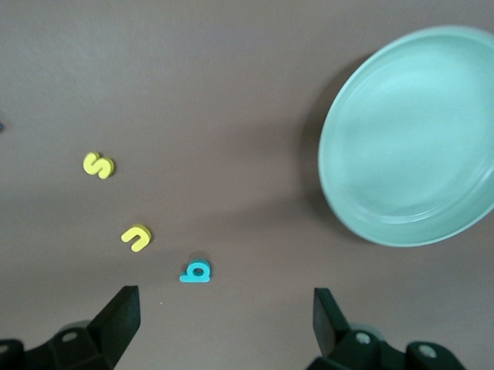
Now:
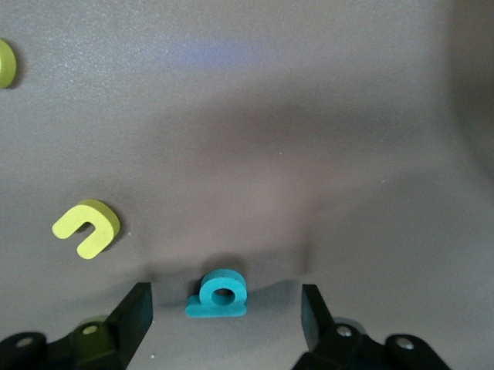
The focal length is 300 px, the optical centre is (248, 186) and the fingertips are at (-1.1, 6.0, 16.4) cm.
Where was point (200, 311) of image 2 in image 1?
[187, 278]
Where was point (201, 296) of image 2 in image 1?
[188, 271]
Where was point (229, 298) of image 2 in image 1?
[201, 273]
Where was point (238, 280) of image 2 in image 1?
[205, 264]
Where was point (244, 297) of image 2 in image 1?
[208, 273]
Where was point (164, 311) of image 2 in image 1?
[169, 278]
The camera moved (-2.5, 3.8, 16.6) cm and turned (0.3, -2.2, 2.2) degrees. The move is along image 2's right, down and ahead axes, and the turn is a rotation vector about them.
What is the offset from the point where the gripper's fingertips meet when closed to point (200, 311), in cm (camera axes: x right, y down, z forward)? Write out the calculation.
In image 1: (187, 278)
Lens distortion: small
With the camera's turn undone = (187, 278) rotated by (-0.3, 2.2, -2.2) degrees = (202, 281)
Shift in y = 281 - 311 = -30 px
Pixels from centre = 281 - 186 = 95 px
Depth = (focal length × move down - pixels from centre × move ahead) / shift = (300 × 3.8 - 95 × 16.6) / (-30) = (1140 - 1577) / (-30) = -437 / (-30) = 14.6 cm
Right of the camera = (x - centre x) × depth / focal length = (200 - 248) × 14.6 / 300 = -2.3 cm
Down from the camera = (y - centre y) × depth / focal length = (311 - 186) × 14.6 / 300 = 6.1 cm
From the fingertips = (right, down, depth) - fingertips = (-2.3, 6.1, 14.6) - (-1.1, 6.0, 16.4) = (-1.2, 0.1, -1.8) cm
Is that point where the fingertips would close? yes
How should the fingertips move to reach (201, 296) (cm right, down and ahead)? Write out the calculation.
In image 1: (188, 271)
Lens distortion: small
With the camera's turn undone = (188, 271) rotated by (-0.3, 2.2, -2.2) degrees = (203, 274)
Shift in y = 274 - 296 = -22 px
Pixels from centre = 274 - 186 = 88 px
Depth = (focal length × move down - pixels from centre × move ahead) / shift = (300 × 3.8 - 88 × 16.6) / (-22) = (1140 - 1460.8) / (-22) = -320.8 / (-22) = 14.6 cm
Right of the camera = (x - centre x) × depth / focal length = (201 - 248) × 14.6 / 300 = -2.3 cm
Down from the camera = (y - centre y) × depth / focal length = (296 - 186) × 14.6 / 300 = 5.4 cm
From the fingertips = (right, down, depth) - fingertips = (-2.3, 5.4, 14.6) - (-1.1, 6.0, 16.4) = (-1.2, -0.6, -1.8) cm
Is that point where the fingertips would close? yes
